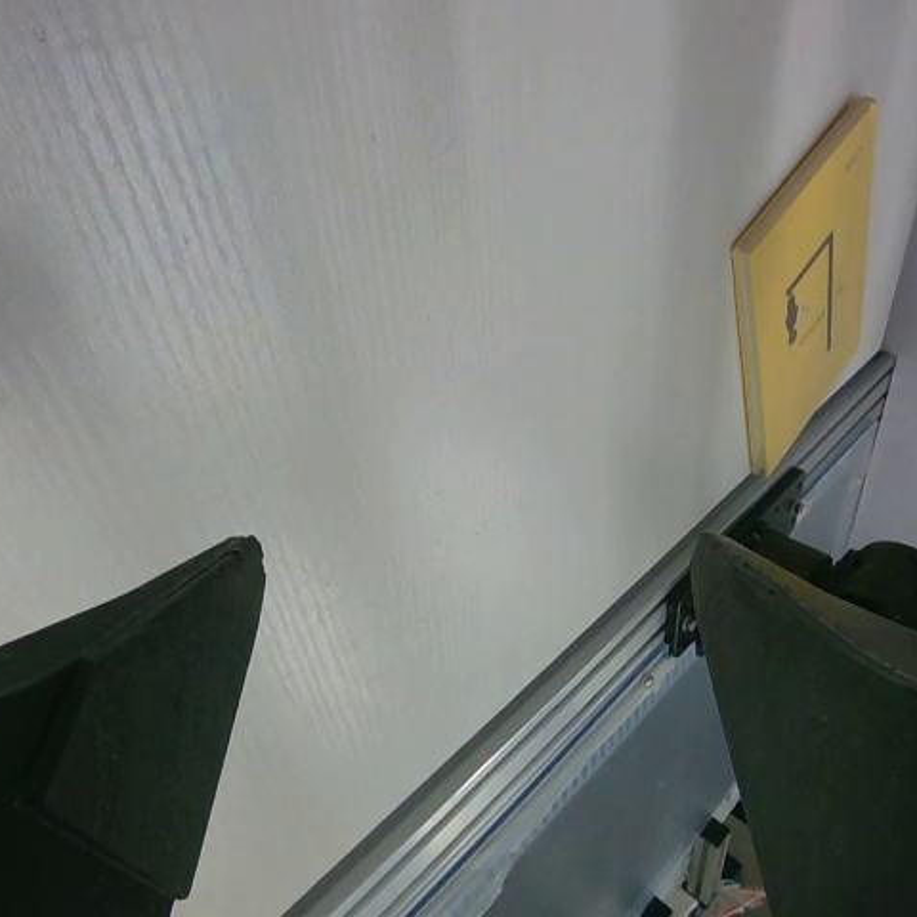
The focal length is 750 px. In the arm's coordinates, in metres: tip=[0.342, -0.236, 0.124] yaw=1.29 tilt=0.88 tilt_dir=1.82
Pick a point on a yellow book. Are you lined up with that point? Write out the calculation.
Yellow book: at (801, 253)
Where the gripper would land if lowered vertically: (209, 409)
Offset right in the image: about 0.383 m
Offset up in the image: about -0.012 m, after correcting for the viewing angle (in raw pixels, the point is above the landing spot)
Image right, in the arm's axes = (cos(yaw), sin(yaw)) = (cos(1.29), sin(1.29)) = (0.277, 0.961)
Image up, in the arm's axes = (-sin(yaw), cos(yaw)) = (-0.961, 0.277)
Move = offset right * image right + offset up * image up = 0.383 * (0.277, 0.961) + (-0.012) * (-0.961, 0.277) = (0.118, 0.365) m
Target = tip + move = (0.342, -0.236) + (0.118, 0.365) = (0.460, 0.129) m
Distance to move = sqrt(0.118^2 + 0.365^2) = 0.384 m
Lined up (within 0.02 m)? 0.384 >= 0.02, so no
